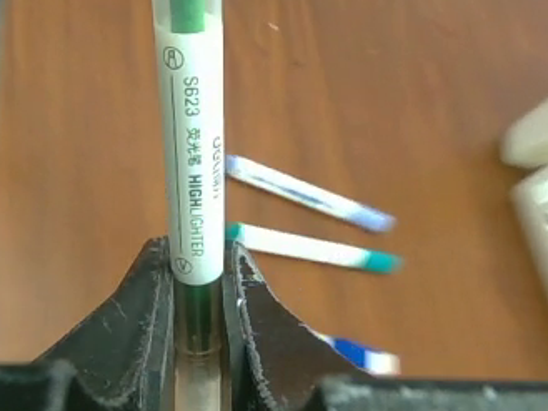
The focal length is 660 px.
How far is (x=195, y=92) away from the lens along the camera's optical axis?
0.319 ft

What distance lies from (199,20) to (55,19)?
11.98 inches

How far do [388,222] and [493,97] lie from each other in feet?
0.785

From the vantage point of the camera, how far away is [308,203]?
411 millimetres

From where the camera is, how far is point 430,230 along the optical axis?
47.9 centimetres

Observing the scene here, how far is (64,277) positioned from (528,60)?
0.578m

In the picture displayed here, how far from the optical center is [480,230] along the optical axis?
0.515 meters

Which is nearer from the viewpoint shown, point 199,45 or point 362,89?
point 199,45

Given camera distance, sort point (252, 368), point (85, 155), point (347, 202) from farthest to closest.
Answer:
point (347, 202)
point (85, 155)
point (252, 368)

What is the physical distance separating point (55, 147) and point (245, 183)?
11.7 centimetres

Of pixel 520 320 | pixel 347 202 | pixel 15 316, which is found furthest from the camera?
pixel 520 320

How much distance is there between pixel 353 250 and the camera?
40.9 cm

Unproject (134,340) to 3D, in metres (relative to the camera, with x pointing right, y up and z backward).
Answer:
(-0.019, -0.018, -0.088)

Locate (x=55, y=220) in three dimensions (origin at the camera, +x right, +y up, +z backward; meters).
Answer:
(-0.106, -0.007, -0.309)

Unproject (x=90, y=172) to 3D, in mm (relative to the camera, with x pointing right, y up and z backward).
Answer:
(-95, 17, -332)

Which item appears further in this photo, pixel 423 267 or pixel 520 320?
pixel 520 320

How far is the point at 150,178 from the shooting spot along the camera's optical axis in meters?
0.353

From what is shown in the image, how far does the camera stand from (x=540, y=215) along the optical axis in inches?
20.76

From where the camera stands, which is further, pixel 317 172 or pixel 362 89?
pixel 362 89

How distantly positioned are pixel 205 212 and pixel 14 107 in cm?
24.8

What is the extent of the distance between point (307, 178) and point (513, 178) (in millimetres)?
236

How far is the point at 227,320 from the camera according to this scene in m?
0.100

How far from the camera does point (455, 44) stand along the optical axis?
629 millimetres
